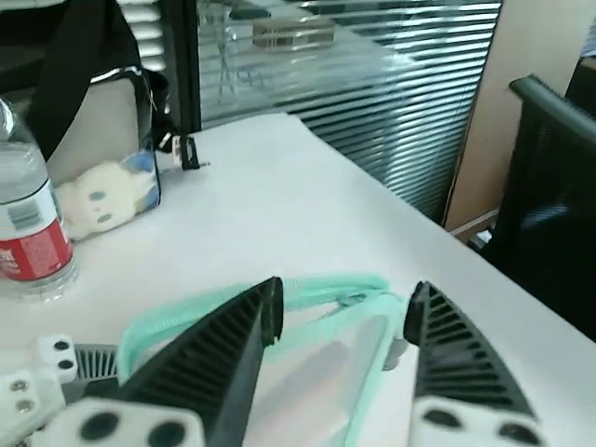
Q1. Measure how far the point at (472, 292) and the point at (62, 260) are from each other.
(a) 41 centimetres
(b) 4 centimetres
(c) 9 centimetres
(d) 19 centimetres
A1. (a) 41 centimetres

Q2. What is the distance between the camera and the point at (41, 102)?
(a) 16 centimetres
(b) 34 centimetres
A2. (b) 34 centimetres

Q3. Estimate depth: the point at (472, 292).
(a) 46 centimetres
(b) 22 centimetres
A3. (a) 46 centimetres

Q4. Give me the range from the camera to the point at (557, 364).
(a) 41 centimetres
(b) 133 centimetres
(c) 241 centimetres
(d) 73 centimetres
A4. (a) 41 centimetres

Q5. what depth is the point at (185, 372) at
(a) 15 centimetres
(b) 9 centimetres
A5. (b) 9 centimetres

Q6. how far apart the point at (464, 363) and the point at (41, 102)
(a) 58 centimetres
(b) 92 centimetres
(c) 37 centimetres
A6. (c) 37 centimetres

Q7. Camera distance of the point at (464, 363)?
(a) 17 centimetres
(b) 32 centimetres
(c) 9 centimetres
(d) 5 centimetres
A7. (c) 9 centimetres

